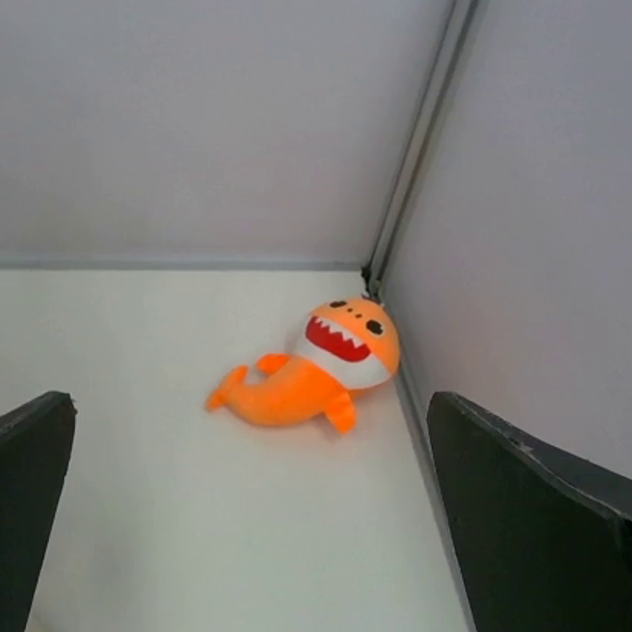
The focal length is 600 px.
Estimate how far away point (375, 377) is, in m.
0.649
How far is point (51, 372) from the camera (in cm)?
68.5
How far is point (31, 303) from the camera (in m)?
0.752
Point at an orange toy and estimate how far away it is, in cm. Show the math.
Position in the image: (348, 351)
Opposite edges: (257, 424), (392, 325)
Span in pixels = sqrt((392 - 257)**2 + (424 - 325)**2) = 167 px
Real span ~ 18.4 cm
Distance = focal length * real span / span in pixels = 600 * 18.4 / 167 = 66.1 cm
